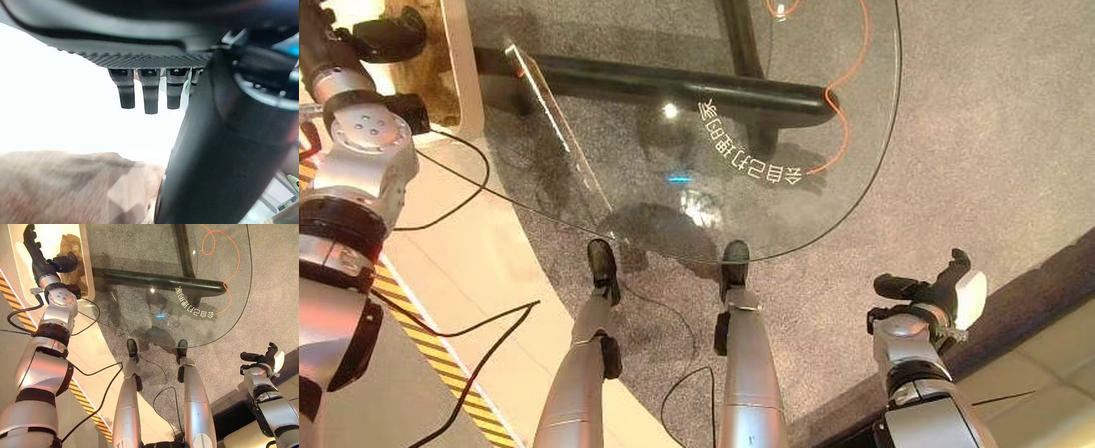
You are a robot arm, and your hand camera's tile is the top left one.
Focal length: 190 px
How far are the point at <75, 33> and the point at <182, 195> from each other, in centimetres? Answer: About 7.2 cm.
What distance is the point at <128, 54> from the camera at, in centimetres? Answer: About 7.1 cm.
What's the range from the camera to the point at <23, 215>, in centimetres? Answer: About 11.9 cm.
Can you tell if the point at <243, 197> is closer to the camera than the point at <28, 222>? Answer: Yes.
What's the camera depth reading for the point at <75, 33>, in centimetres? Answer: About 5.8 cm.
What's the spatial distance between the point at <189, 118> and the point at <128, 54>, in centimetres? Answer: About 3.5 cm.
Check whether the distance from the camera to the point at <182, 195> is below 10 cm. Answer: Yes.
